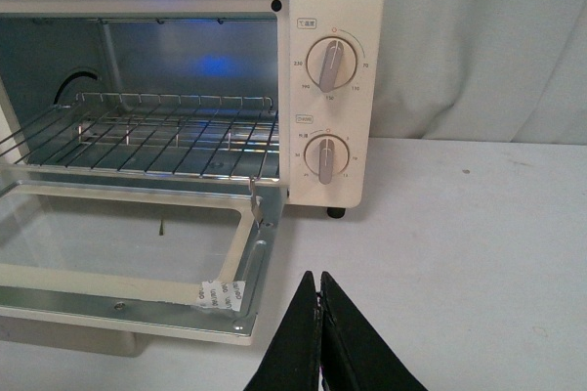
**Is my end effector aligned on the oven @ <353, 13> inside 0.05 m? Write 1 for yes and 0 for no.**
0

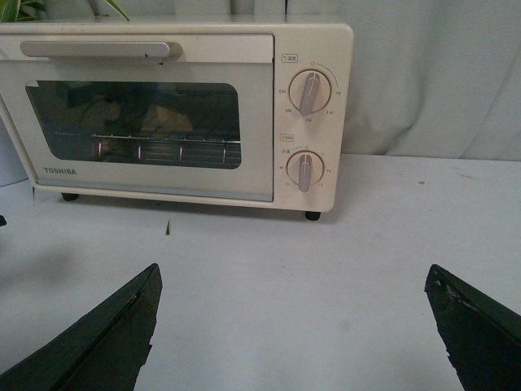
**Is my end effector aligned on the oven @ <260, 114> inside 0.04 m? Write 1 for yes and 0 for no.**
1

